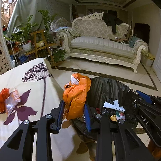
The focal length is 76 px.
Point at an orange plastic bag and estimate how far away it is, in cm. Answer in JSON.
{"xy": [76, 94], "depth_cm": 10.8}
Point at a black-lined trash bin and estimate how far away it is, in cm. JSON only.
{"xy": [104, 85], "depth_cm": 32.8}
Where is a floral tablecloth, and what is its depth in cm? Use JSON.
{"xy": [32, 94], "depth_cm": 18.4}
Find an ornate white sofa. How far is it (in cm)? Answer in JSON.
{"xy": [102, 44], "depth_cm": 114.6}
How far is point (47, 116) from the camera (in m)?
0.075
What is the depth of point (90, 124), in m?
0.068
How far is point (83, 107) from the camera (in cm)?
10.8
